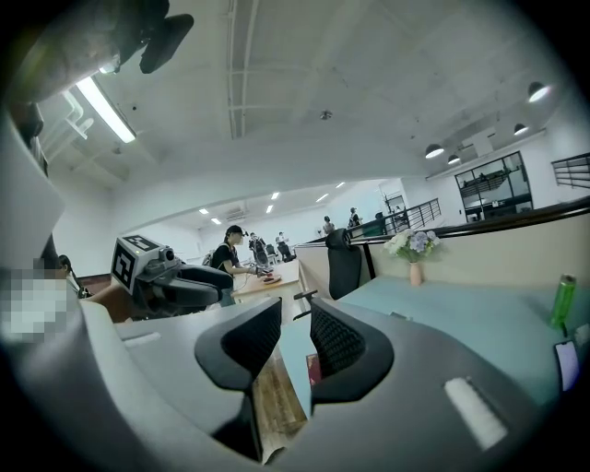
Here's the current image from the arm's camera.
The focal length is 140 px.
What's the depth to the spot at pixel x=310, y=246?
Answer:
1931 mm
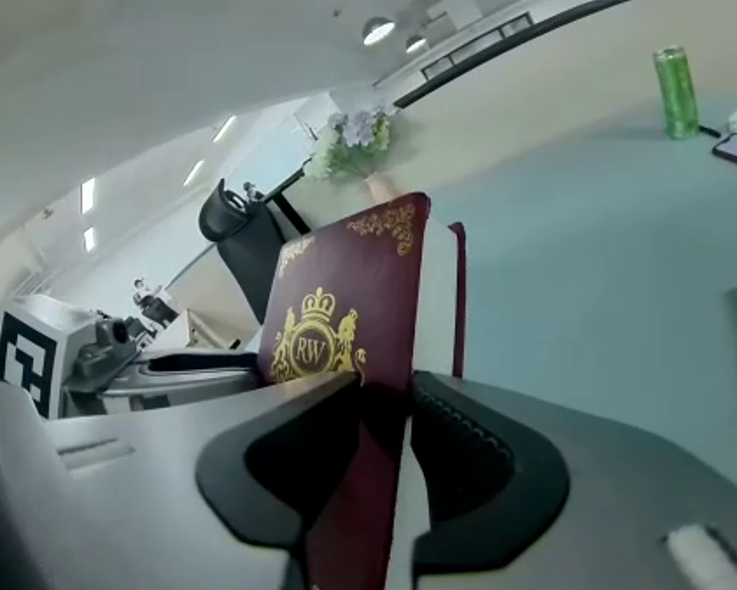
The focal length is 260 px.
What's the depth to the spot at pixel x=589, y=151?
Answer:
356 mm
